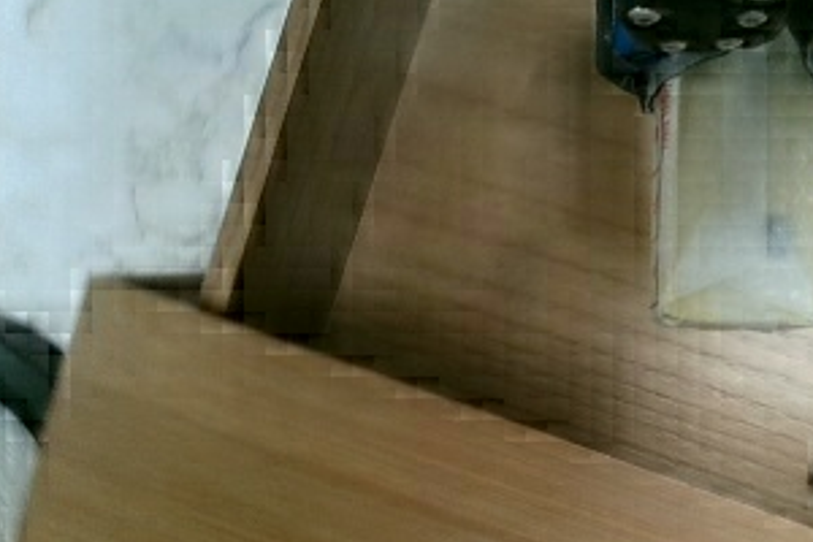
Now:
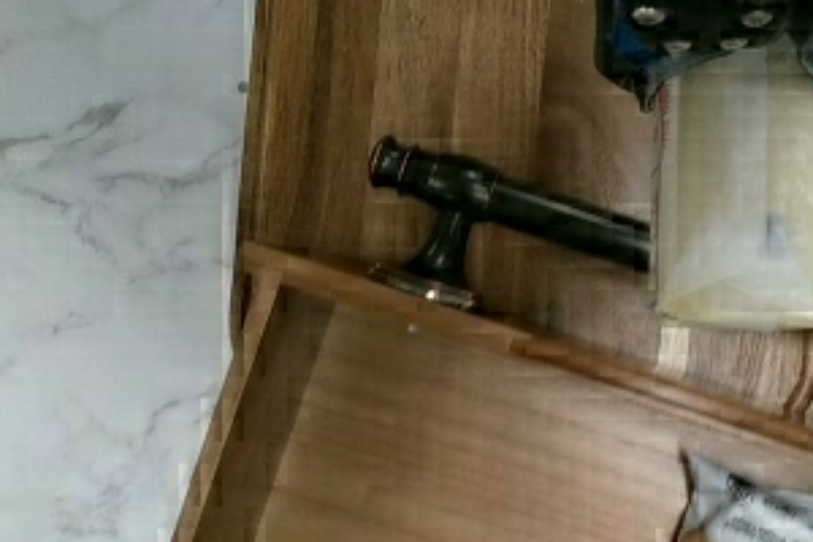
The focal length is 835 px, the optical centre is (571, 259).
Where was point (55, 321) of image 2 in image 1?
out of view
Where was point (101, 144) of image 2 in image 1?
out of view
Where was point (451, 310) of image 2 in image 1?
out of view
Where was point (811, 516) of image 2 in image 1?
out of view
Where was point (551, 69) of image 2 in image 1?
out of view
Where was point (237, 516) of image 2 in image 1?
[364, 66]
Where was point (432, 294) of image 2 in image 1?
out of view
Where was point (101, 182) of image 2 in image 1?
out of view
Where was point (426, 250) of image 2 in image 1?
out of view
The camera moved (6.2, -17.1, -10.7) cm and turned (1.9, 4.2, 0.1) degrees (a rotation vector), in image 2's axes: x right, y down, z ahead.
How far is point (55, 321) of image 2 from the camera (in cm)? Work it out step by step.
Match in image 1: out of view, so can't triangulate
Estimated depth ≈ 45.3 cm
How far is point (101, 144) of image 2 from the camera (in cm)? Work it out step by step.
Match in image 1: out of view, so can't triangulate
Estimated depth ≈ 45.4 cm
